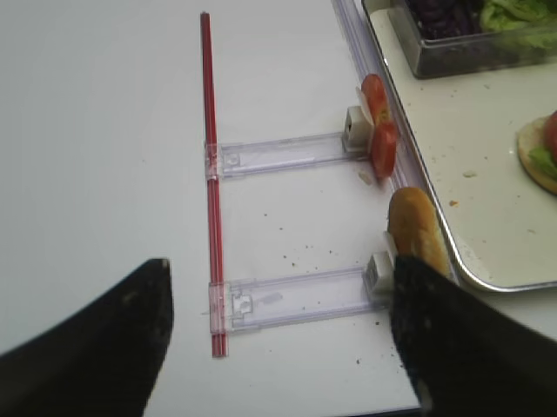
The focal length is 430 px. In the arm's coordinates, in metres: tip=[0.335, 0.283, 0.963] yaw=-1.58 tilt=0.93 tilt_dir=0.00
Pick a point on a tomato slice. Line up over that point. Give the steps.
Tomato slice: at (384, 143)
Going straight down, the gripper lands at: (284, 388)
Error right in the picture ≈ 0.083 m
Error up in the picture ≈ 0.172 m
Picture right, in the arm's axes = (cos(yaw), sin(yaw)) = (cos(-1.58), sin(-1.58)) = (-0.009, -1.000)
Picture up, in the arm's axes = (-sin(yaw), cos(yaw)) = (1.000, -0.009)
Move = error right × picture right + error up × picture up = 0.083 × (-0.009, -1.000) + 0.172 × (1.000, -0.009) = (0.171, -0.085) m
Goal = tip + move = (0.335, 0.283) + (0.171, -0.085) = (0.506, 0.198) m
Distance to move = √(0.171² + (-0.085)²) = 0.191 m
Lined up already (within 0.02 m)? 0.191 ≥ 0.02, so no
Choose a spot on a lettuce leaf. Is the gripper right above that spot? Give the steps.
Lettuce leaf: at (540, 155)
Going straight down, the gripper lands at: (284, 388)
Error right in the picture ≈ 0.217 m
Error up in the picture ≈ 0.172 m
Picture right, in the arm's axes = (cos(yaw), sin(yaw)) = (cos(-1.58), sin(-1.58)) = (-0.009, -1.000)
Picture up, in the arm's axes = (-sin(yaw), cos(yaw)) = (1.000, -0.009)
Move = error right × picture right + error up × picture up = 0.217 × (-0.009, -1.000) + 0.172 × (1.000, -0.009) = (0.170, -0.219) m
Goal = tip + move = (0.335, 0.283) + (0.170, -0.219) = (0.505, 0.064) m
Distance to move = √(0.170² + (-0.219)²) = 0.277 m
Lined up (within 0.02 m)? 0.277 ≥ 0.02, so no
